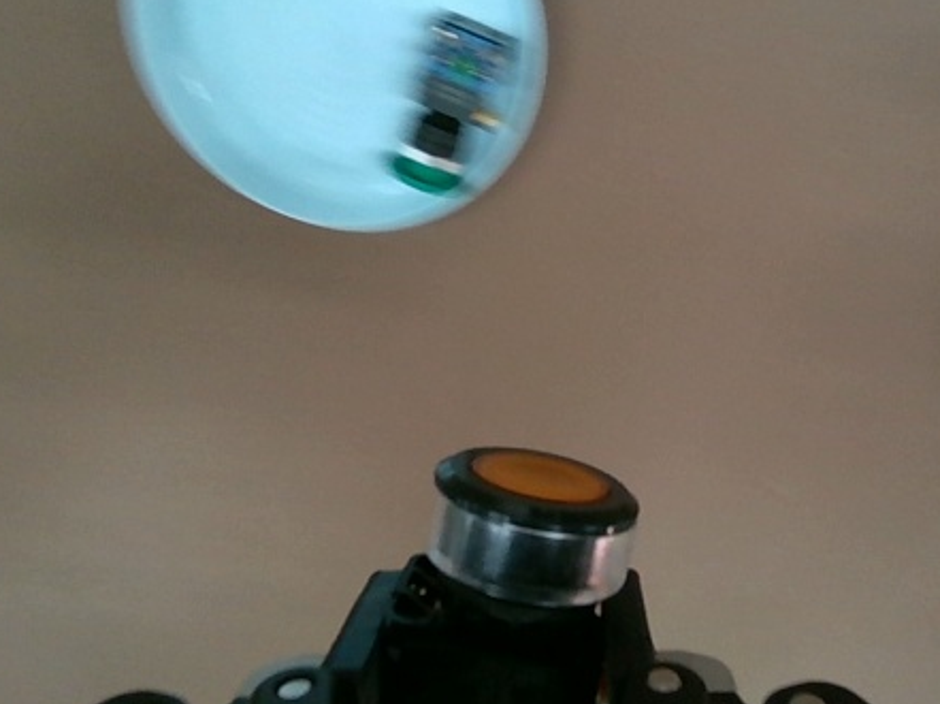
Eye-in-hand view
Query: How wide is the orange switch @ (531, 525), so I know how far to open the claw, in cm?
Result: 3.2 cm
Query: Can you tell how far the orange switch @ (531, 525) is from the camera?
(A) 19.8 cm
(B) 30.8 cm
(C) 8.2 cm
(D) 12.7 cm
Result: (D) 12.7 cm
